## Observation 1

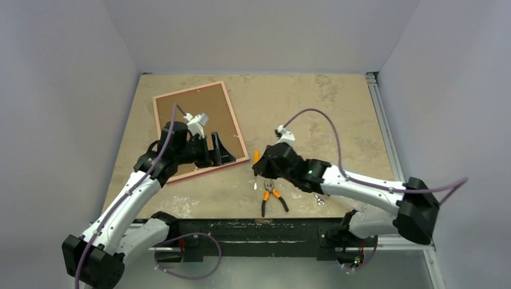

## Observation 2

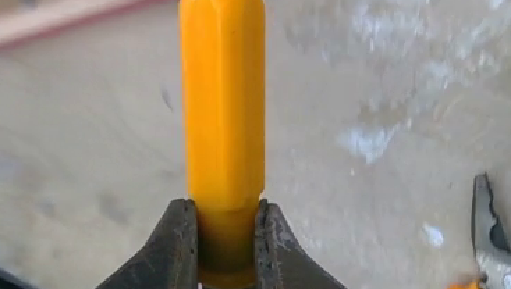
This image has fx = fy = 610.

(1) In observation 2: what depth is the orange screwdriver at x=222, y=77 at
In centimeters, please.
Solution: roughly 12 cm
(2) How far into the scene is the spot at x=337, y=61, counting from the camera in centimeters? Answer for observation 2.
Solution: roughly 26 cm
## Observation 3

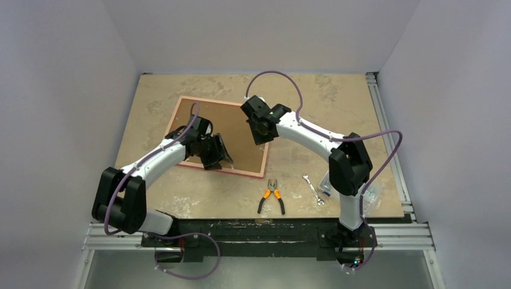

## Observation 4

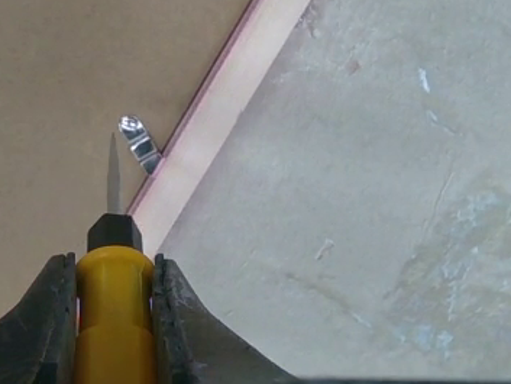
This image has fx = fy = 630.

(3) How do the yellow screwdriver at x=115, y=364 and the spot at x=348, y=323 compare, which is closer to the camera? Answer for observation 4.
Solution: the yellow screwdriver at x=115, y=364
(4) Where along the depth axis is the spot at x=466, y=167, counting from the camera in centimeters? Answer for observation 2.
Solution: roughly 24 cm
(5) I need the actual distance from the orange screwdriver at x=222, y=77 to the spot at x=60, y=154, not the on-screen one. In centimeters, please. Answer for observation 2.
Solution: roughly 27 cm
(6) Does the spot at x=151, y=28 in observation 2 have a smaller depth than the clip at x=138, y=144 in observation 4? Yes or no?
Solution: no
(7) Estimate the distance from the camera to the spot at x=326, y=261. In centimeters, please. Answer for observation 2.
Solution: roughly 28 cm
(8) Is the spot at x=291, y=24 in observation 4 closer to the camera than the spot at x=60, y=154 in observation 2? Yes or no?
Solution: yes
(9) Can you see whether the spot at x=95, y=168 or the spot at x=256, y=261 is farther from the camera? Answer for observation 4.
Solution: the spot at x=256, y=261
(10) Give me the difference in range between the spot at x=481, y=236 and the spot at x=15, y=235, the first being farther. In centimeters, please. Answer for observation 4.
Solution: roughly 5 cm
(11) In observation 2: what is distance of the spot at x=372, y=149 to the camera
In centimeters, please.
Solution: roughly 26 cm
